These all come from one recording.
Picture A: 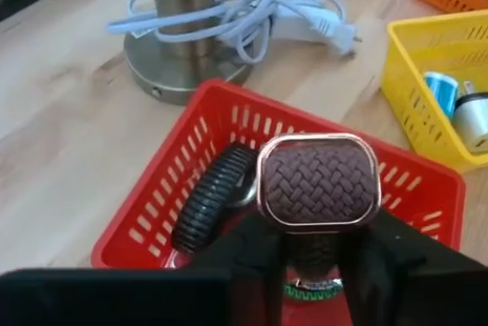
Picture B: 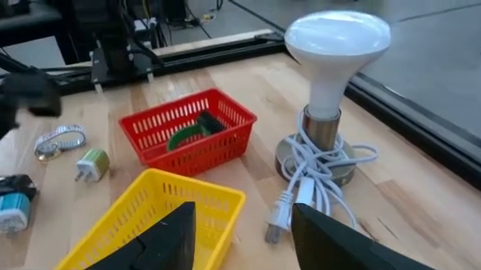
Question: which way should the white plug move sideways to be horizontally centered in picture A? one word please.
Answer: left

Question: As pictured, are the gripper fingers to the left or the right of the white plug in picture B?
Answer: right

